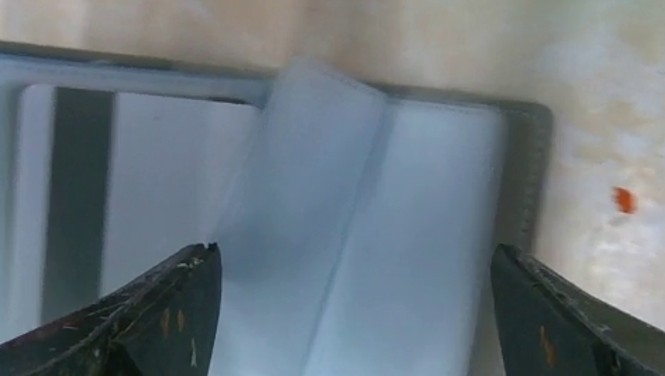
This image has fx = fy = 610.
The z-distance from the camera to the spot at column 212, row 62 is 16.9 cm.
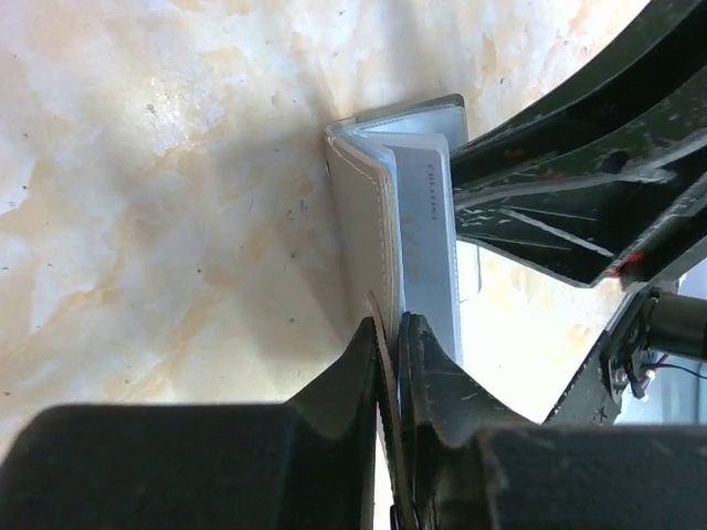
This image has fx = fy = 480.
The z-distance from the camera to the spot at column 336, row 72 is 18.5 cm.
